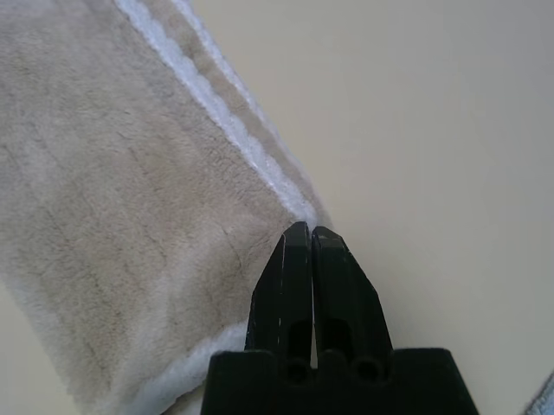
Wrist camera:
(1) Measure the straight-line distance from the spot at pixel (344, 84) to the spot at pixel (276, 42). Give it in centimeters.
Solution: Approx. 4.9 centimeters
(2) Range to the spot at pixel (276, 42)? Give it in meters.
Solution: Approx. 0.209 meters
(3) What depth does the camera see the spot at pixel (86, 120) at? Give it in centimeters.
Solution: Approx. 14.3 centimeters
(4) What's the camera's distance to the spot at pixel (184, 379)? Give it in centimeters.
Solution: Approx. 12.0 centimeters
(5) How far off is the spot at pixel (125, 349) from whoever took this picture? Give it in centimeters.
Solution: Approx. 11.9 centimeters
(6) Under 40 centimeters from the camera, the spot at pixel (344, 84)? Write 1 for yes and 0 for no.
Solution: 1
